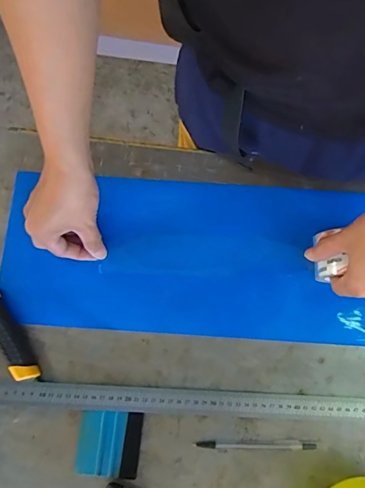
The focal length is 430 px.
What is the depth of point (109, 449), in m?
0.50
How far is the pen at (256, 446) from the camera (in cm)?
50.1
